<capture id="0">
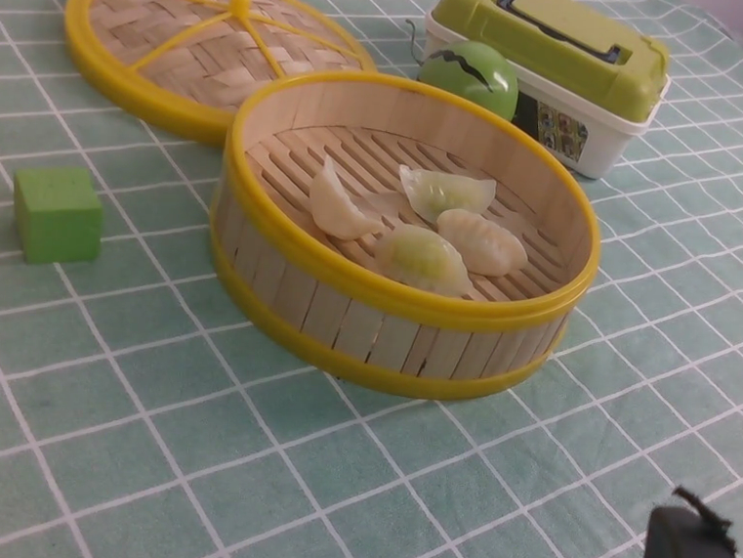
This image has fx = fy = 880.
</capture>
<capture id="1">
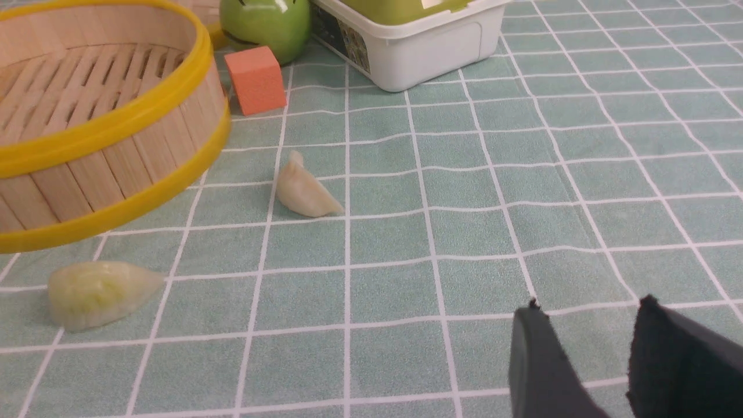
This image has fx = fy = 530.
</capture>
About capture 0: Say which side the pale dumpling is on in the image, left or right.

right

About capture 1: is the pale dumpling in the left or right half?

left

